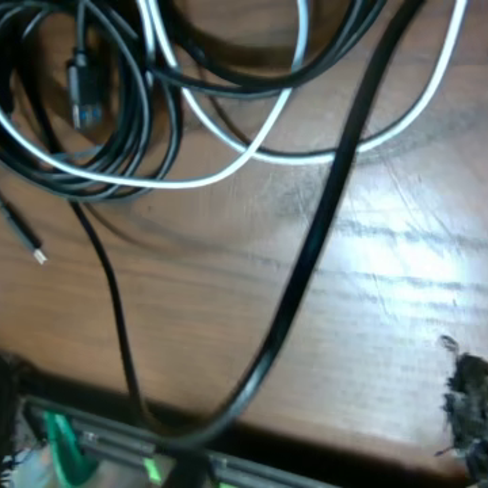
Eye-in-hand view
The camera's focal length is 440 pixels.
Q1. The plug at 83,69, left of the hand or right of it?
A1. left

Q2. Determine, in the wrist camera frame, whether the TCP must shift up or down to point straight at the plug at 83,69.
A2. up

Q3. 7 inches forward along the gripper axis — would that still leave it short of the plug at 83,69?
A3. no

